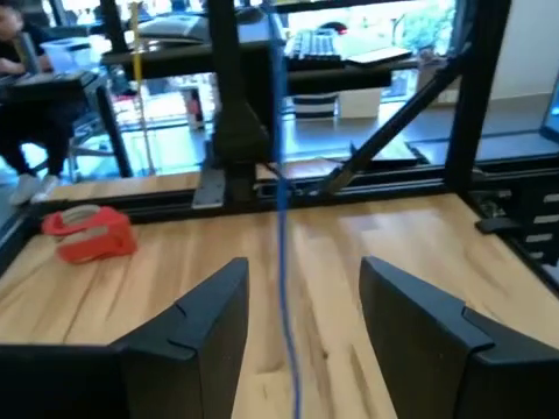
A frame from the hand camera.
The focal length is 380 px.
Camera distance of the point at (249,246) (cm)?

About 55.4 centimetres from the camera.

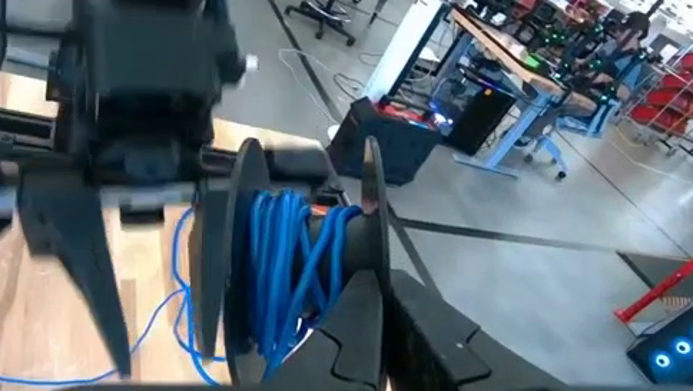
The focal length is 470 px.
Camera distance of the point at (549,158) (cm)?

About 411.6 centimetres from the camera.

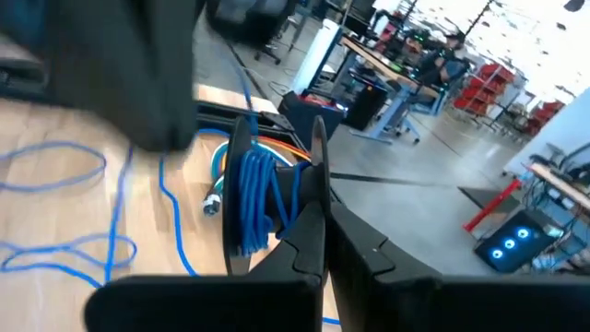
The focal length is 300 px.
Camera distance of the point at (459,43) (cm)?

About 325.8 centimetres from the camera.

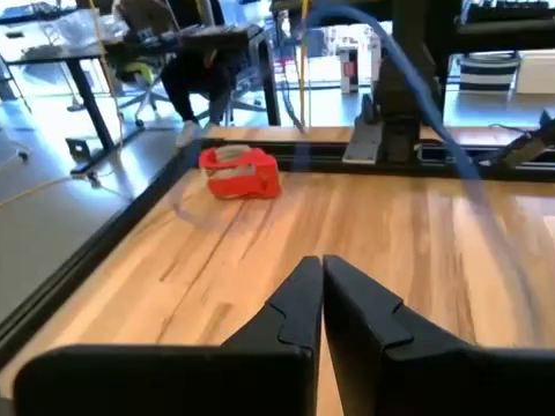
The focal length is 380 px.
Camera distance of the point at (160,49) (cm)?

About 212.6 centimetres from the camera.

